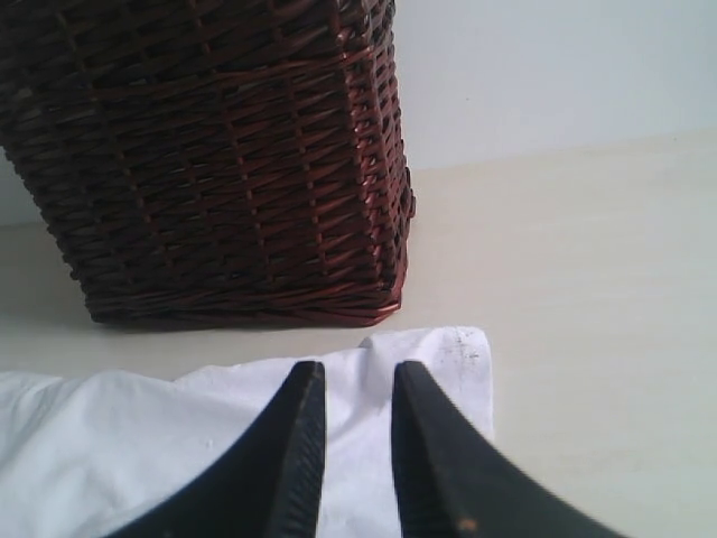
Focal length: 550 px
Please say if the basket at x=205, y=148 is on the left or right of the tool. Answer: Left.
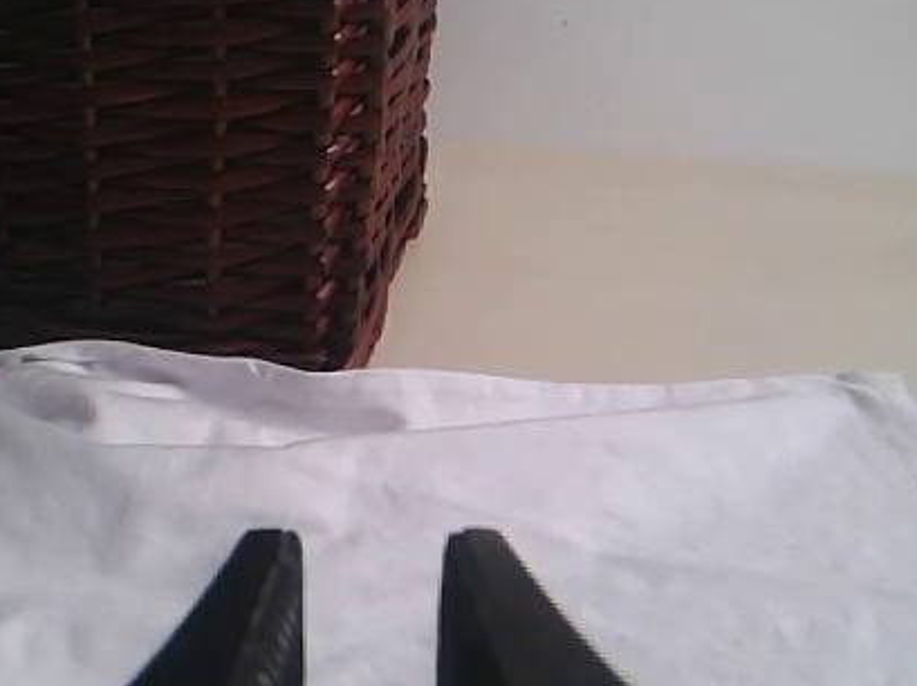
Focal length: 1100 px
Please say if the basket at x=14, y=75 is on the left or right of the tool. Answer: Left.
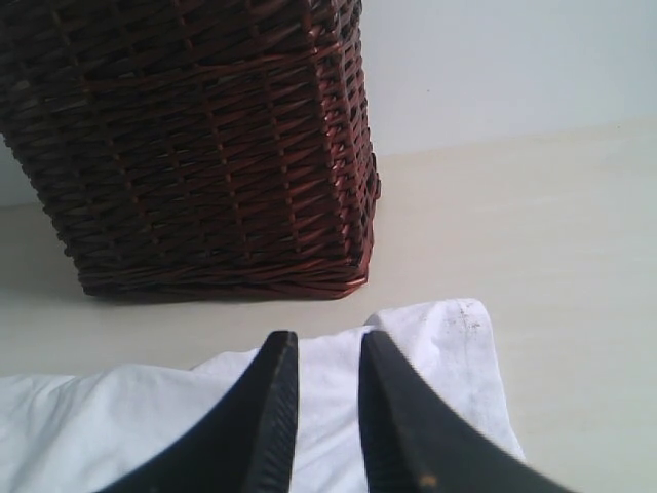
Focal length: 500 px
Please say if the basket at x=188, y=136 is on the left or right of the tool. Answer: Left.
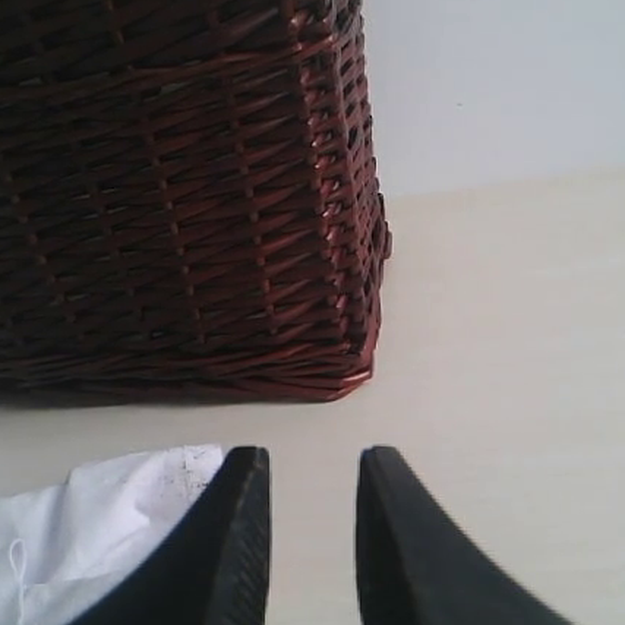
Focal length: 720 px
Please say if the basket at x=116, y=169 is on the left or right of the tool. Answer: Left.
